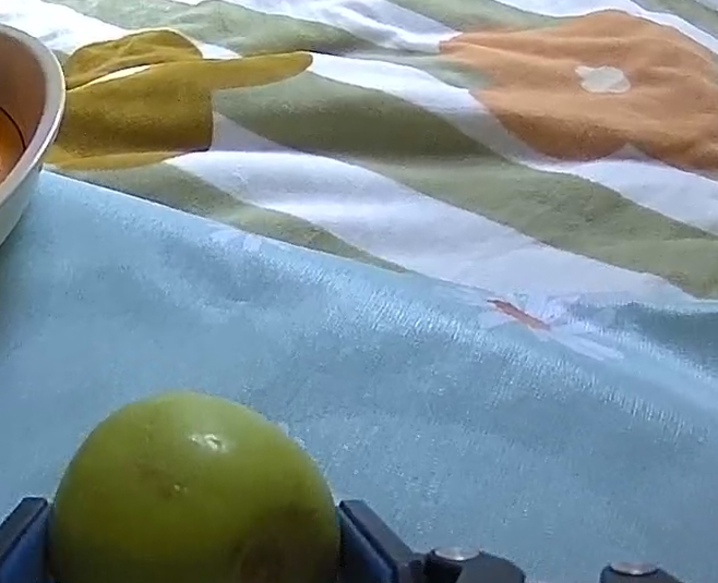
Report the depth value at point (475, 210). 54.5 cm
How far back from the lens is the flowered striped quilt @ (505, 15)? 75.3 cm
